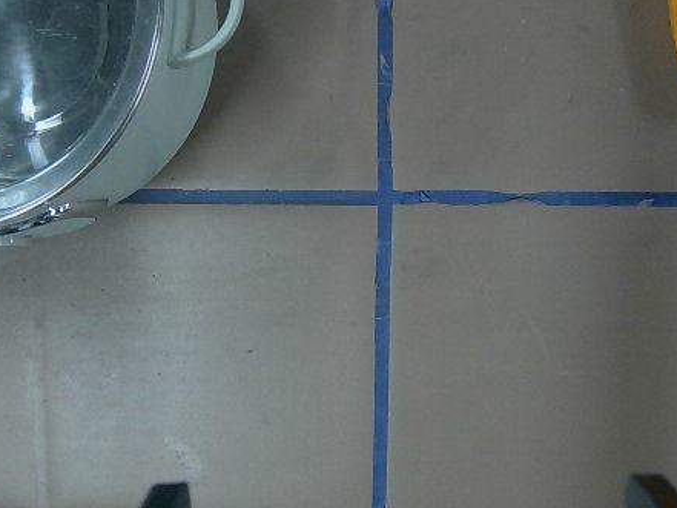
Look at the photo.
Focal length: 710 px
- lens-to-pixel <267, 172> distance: 48.7 cm
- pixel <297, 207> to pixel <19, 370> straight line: 23.3 cm
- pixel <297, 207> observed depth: 48.9 cm
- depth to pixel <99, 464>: 52.4 cm
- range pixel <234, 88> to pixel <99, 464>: 28.8 cm
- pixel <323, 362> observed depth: 50.4 cm
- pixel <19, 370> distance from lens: 51.7 cm
